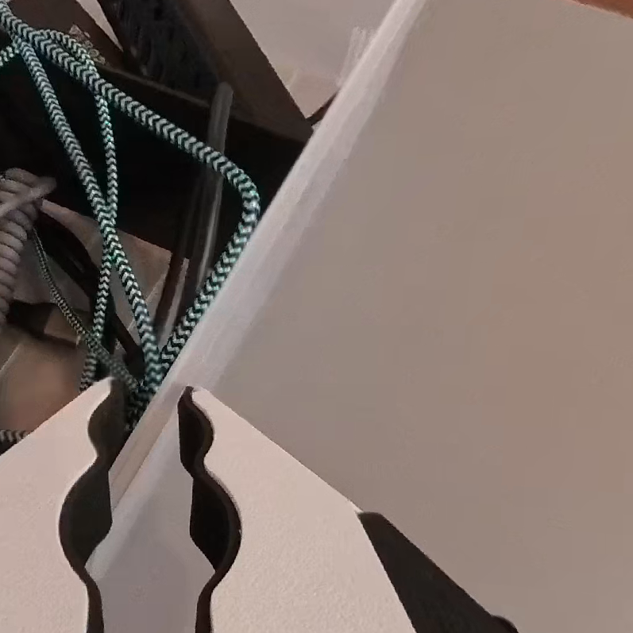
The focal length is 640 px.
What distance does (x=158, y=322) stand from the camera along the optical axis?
0.17m

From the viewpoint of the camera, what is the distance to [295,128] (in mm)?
202

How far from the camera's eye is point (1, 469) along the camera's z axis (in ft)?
0.30

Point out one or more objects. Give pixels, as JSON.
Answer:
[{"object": "translucent white bin", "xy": [340, 136]}, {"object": "teal braided cable", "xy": [93, 111]}]

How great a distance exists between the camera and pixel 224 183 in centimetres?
17.8

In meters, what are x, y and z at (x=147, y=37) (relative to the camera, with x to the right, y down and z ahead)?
(-0.061, -0.091, 0.231)

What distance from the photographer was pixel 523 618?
21.8 centimetres

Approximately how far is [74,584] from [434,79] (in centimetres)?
33.2

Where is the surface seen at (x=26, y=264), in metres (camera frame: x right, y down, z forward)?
(-0.107, -0.019, 0.224)

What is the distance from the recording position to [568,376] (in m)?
0.28

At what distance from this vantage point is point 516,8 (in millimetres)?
400

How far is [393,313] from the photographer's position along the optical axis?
0.915ft
